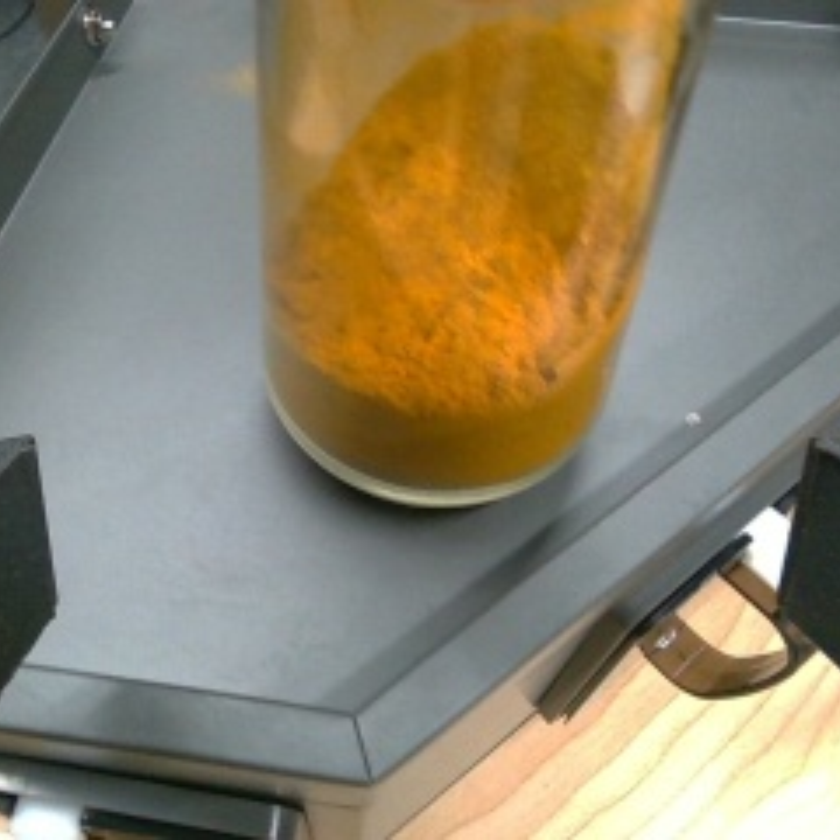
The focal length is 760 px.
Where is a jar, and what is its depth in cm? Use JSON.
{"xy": [467, 117], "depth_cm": 10.0}
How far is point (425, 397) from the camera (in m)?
0.130
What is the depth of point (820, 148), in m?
0.224
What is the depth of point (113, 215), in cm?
21.4
